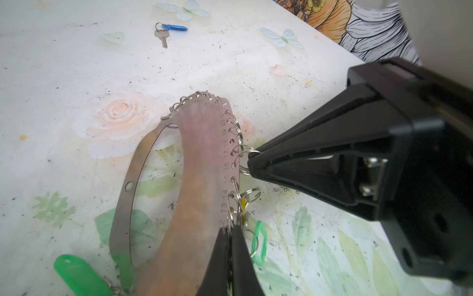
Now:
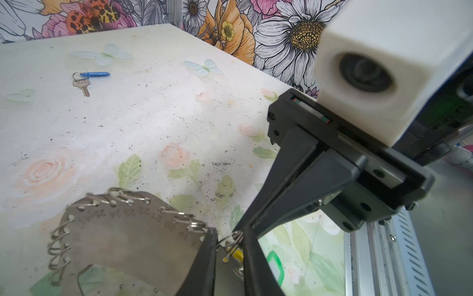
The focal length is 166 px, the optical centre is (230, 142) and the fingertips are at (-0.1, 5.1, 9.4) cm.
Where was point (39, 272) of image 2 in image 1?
[103, 205]
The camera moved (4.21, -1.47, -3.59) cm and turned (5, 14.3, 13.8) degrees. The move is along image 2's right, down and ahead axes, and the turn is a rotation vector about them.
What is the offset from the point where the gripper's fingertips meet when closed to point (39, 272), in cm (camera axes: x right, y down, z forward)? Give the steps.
Match in image 1: (103, 205)
Lens distortion: small, but non-square pixels can throw off triangulation
Depth by eye ≈ 14.9 cm
Right of the camera ≈ -17.2 cm
Down from the camera ≈ 11.0 cm
Offset = (right, down, depth) − fingertips = (-17.2, 11.0, 14.9) − (-0.1, 5.1, 9.4) = (-17.1, 5.9, 5.5) cm
Is that point where the fingertips would close? no
